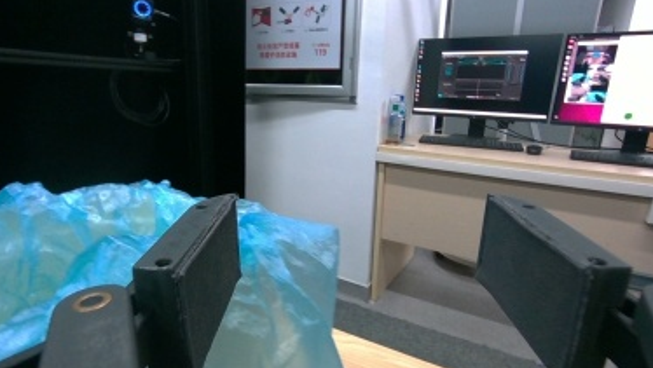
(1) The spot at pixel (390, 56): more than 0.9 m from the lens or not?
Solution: Yes
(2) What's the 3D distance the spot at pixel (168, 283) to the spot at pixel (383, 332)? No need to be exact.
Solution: About 1.6 m apart.
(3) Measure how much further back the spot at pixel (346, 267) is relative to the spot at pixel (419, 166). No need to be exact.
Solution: Close to 0.3 m.
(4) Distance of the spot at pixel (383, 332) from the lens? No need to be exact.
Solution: Its depth is about 1.5 m.
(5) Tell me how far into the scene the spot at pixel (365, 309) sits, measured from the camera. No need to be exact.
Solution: 1.7 m from the camera.
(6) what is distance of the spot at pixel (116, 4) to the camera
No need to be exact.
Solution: Close to 1.4 m.
